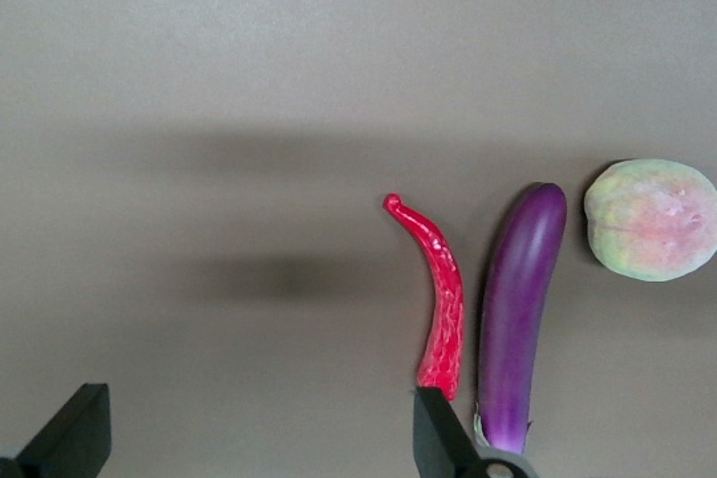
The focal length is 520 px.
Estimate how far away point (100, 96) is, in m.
0.320
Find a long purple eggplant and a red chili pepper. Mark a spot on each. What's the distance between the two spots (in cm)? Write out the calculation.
Long purple eggplant: pixel (529, 243), depth ~ 33.4 cm
Red chili pepper: pixel (444, 349), depth ~ 36.1 cm
Difference in the image plane ~ 9.0 cm
Depth difference = 36.1 - 33.4 = 2.7 cm
Total distance = sqrt(difference in the image plane**2 + depth difference**2) = sqrt(9.0**2 + 2.7**2) = 9.4 cm
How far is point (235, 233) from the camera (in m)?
0.349
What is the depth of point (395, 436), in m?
0.401
